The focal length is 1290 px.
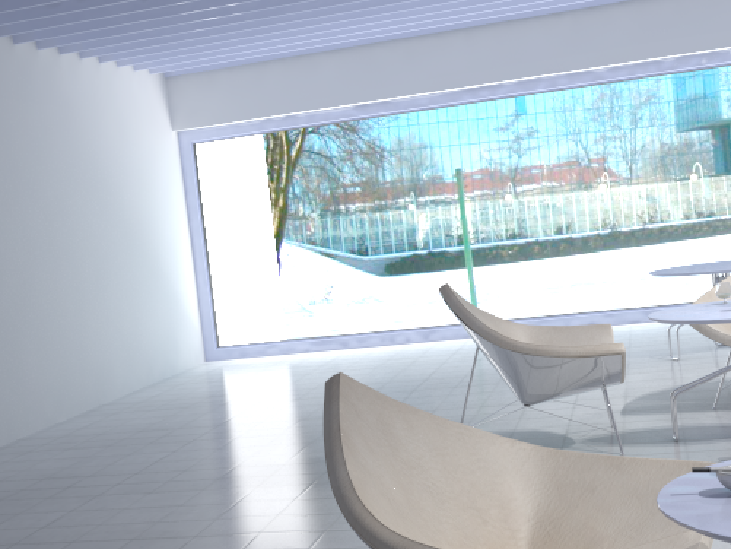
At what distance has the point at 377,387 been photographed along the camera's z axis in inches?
328

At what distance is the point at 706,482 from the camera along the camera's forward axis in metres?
2.47

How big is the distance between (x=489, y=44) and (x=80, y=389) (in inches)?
168

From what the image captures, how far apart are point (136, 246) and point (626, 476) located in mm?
7347

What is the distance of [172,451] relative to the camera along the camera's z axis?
262 inches

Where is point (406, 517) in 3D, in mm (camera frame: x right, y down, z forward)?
(87, 515, 2742)

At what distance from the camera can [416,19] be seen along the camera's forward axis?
9.83m

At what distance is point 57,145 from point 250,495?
4162 millimetres

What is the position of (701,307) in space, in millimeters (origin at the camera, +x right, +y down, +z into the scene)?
(1432, 149, 5780)

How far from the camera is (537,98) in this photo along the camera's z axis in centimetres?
1218

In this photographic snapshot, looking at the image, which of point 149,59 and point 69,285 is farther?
point 149,59

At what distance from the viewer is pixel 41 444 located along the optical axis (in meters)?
7.38

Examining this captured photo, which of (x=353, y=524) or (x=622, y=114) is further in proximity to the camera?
(x=622, y=114)

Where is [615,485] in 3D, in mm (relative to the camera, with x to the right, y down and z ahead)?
(565, 482, 3006)

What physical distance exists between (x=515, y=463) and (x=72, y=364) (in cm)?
596

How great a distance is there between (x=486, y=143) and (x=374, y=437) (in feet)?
31.6

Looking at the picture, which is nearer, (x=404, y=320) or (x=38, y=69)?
(x=38, y=69)

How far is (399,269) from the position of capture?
12.5 m

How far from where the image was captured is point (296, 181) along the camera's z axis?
12.7m

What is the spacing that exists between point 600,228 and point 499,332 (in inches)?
249

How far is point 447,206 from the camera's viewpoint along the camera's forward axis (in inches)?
488

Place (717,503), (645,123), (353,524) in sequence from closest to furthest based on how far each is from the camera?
(717,503) < (353,524) < (645,123)

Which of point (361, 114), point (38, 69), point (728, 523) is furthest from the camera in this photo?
point (361, 114)
